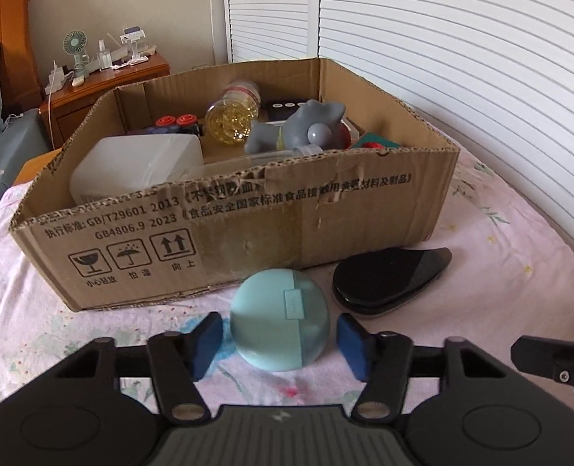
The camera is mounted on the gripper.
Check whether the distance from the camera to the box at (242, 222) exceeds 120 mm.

Yes.

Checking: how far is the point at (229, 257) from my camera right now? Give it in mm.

163 mm.

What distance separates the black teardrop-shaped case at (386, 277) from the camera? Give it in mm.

177 mm.

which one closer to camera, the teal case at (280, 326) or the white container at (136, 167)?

The teal case.

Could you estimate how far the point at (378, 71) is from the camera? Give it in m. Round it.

0.54 m.

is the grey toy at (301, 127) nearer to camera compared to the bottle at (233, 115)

Yes.

